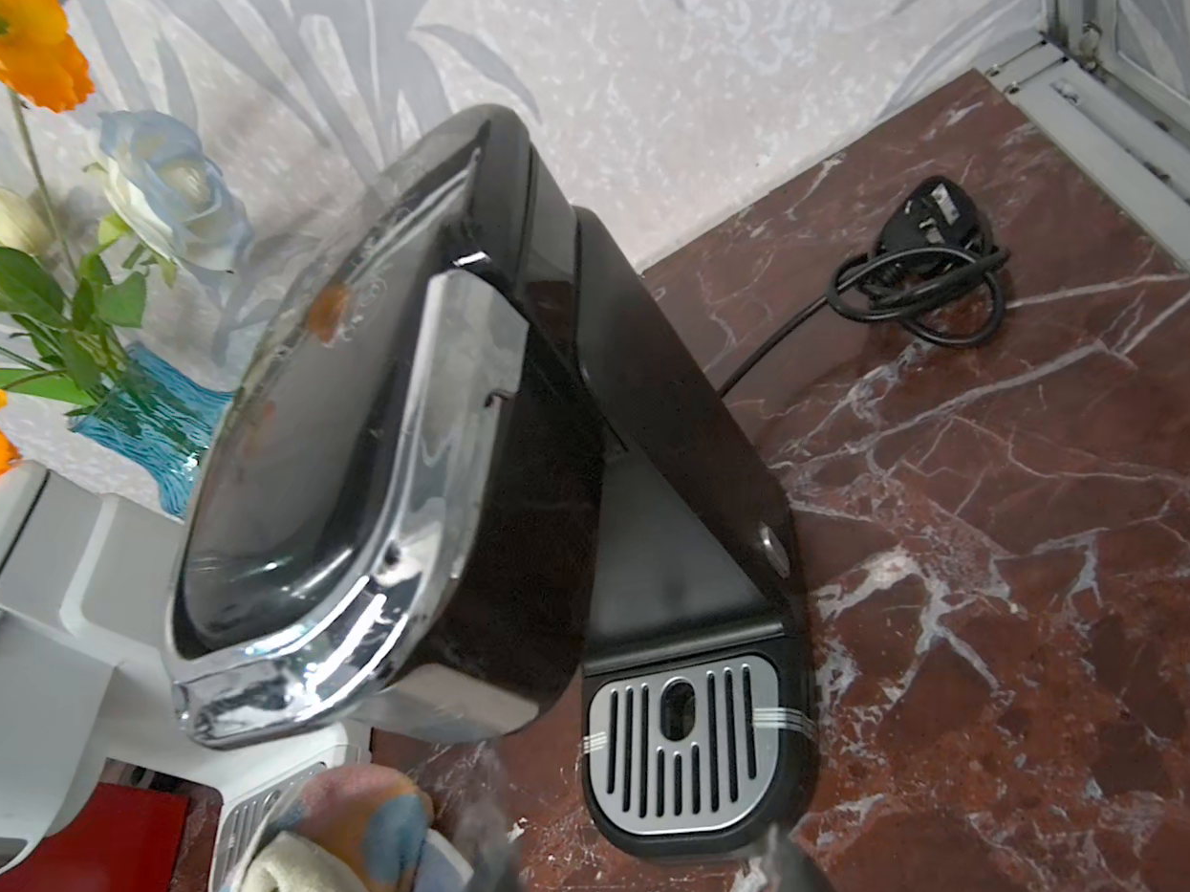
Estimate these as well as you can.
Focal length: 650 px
Query: In the actual world, the slotted chrome drip tray seen at 682,732 is how far from the black coffee machine seen at 491,510? Tell me briefly.
Result: ~199 mm
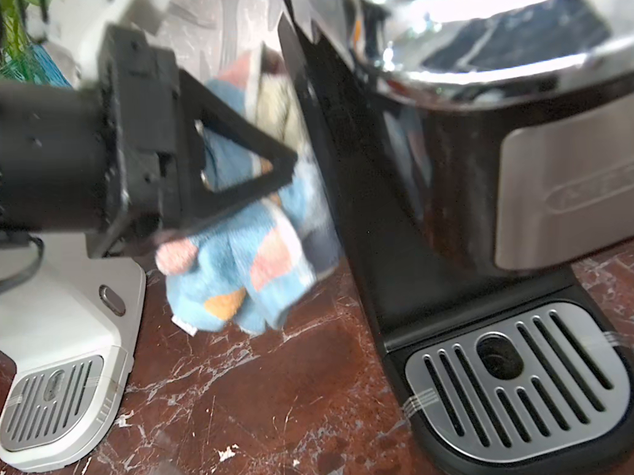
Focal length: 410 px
Query: In the actual world, the slotted chrome drip tray seen at 520,390 is how far from the cloth seen at 247,267? Tell me briefly.
Result: ~162 mm
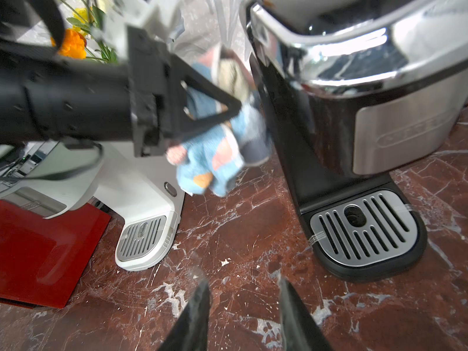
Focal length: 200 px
Query: In the actual world, the cloth seen at 211,157 is how far from the slotted chrome drip tray seen at 365,232? Tell me briefly.
Result: ~188 mm
